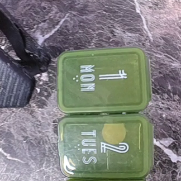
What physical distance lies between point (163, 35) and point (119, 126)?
0.153 metres

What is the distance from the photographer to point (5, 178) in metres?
0.180

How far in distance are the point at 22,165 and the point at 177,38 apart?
8.41 inches

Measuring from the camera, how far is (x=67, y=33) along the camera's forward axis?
214 mm

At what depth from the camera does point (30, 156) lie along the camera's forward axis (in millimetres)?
182

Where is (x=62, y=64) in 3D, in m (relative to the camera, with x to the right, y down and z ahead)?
(-0.012, -0.012, 0.084)

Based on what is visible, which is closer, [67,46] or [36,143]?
[36,143]

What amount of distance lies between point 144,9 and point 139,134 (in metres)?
0.179

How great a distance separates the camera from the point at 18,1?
0.250 m

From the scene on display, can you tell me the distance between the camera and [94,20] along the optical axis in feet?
0.698

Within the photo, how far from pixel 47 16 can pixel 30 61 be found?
0.339 ft

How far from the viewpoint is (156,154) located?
16.1 centimetres

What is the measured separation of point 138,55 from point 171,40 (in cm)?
13.5

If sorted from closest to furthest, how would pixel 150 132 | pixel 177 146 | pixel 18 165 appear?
pixel 150 132
pixel 177 146
pixel 18 165

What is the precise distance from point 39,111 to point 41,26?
0.352 feet

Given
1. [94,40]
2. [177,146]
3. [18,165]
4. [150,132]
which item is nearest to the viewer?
[150,132]

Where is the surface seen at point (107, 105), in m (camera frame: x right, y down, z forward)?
(0.007, 0.006, 0.078)

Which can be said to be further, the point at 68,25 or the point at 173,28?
the point at 68,25

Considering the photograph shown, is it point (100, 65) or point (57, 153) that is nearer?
point (100, 65)

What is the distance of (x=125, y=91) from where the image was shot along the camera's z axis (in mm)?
77

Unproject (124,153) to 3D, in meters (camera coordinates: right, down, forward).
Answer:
(0.014, 0.026, 0.074)

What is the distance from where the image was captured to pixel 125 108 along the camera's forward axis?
0.077 metres

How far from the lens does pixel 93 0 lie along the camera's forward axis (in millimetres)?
223
